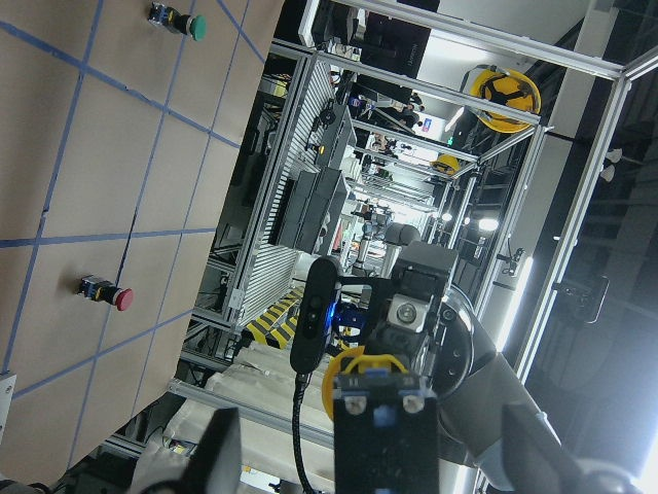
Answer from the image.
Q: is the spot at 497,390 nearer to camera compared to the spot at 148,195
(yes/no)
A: Yes
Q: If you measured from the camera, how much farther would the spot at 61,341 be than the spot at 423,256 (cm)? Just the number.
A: 51.1
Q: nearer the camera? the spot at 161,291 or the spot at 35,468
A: spot at 35,468
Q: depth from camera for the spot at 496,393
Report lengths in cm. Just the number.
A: 41.5
